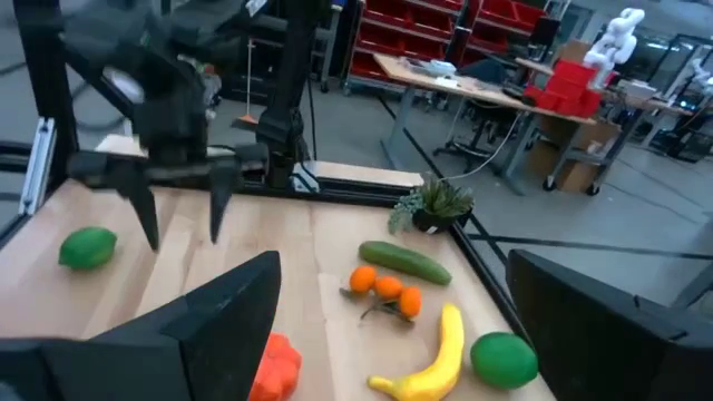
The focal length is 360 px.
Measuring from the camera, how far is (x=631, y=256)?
2674 mm

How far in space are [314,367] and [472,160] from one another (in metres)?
3.255

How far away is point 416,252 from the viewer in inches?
24.46

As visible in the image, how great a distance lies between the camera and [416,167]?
10.124 ft

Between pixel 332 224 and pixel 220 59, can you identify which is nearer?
pixel 220 59

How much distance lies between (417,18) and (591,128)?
2.237 metres

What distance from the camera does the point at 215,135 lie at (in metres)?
2.677

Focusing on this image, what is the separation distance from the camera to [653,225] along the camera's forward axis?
10.756ft

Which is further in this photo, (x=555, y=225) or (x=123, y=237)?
(x=555, y=225)

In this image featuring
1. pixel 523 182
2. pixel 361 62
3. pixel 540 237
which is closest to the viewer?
pixel 540 237

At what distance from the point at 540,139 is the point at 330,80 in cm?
250.0

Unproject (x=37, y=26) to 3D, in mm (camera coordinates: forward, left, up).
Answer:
(487, 438, 240)

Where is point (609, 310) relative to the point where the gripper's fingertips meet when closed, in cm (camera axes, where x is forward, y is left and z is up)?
(-4.2, -3.7, -0.2)

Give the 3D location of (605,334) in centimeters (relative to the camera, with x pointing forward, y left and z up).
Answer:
(6.8, -4.8, -2.6)

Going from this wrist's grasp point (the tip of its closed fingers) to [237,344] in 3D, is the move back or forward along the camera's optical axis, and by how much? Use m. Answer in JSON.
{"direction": "back", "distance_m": 0.031}

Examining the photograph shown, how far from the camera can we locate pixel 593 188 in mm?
3500

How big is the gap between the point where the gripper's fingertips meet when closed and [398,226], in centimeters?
62.2

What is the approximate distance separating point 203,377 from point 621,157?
6.188 metres

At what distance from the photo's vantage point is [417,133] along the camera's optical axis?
3777 mm

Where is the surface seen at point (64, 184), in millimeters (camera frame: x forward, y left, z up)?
(600, 497, 30)

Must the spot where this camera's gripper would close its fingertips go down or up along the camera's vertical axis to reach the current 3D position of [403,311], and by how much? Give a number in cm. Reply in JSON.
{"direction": "down", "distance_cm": 13.7}

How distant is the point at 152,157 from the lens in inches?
13.89

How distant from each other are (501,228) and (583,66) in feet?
4.644

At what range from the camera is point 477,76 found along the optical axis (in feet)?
10.283

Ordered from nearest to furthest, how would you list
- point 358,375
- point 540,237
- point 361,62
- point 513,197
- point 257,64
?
point 358,375 → point 540,237 → point 513,197 → point 257,64 → point 361,62

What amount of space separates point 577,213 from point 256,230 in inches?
128.24

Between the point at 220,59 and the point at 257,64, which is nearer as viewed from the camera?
the point at 220,59
